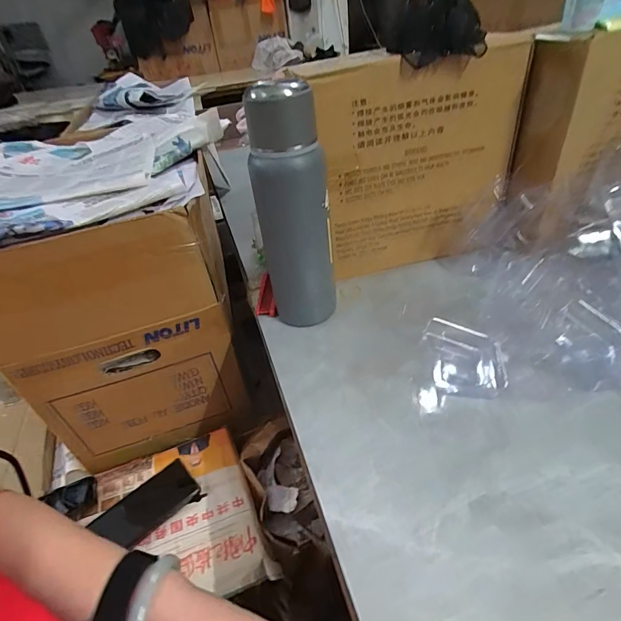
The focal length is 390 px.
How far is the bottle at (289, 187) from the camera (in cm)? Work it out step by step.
Opposite edges: (281, 78), (300, 327)
Real span ≈ 28.9 cm
Span in pixels = √((300 − 281)² + (327 − 78)²) = 250 px
Distance from the camera = focal length × real span / span in pixels = 390 × 28.9 / 250 = 45.1 cm
